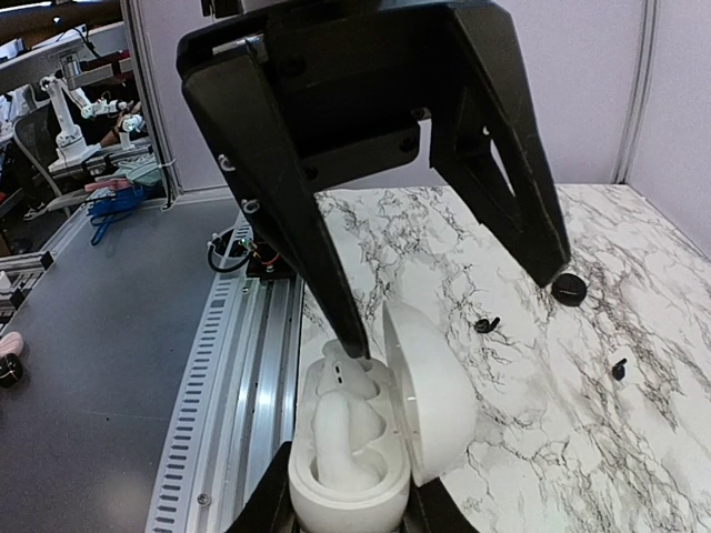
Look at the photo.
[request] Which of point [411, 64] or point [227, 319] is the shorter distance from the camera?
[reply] point [411, 64]
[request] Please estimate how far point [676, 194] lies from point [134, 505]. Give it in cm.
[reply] 98.8
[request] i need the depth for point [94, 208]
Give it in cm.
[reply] 67.1
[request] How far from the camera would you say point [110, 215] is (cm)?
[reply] 68.8
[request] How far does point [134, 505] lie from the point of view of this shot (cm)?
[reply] 25.9
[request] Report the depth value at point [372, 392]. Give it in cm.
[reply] 9.2
